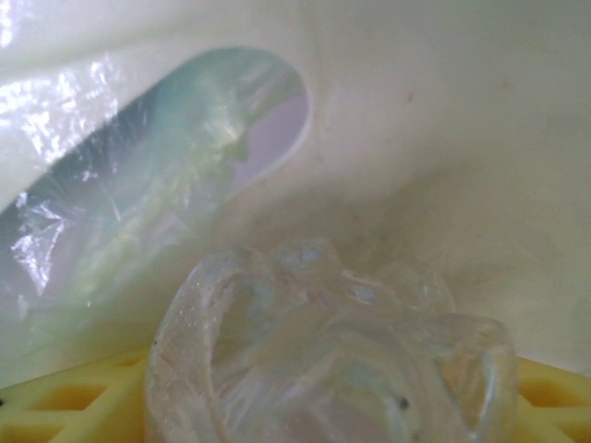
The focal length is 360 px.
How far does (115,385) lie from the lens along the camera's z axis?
67 mm

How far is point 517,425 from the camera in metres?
0.057

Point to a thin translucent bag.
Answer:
[138,203]

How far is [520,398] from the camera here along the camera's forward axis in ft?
0.211

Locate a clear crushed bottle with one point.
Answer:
[332, 360]

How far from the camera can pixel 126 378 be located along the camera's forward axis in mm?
69

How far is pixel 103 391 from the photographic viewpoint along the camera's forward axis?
0.066 m

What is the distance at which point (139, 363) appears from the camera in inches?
2.97
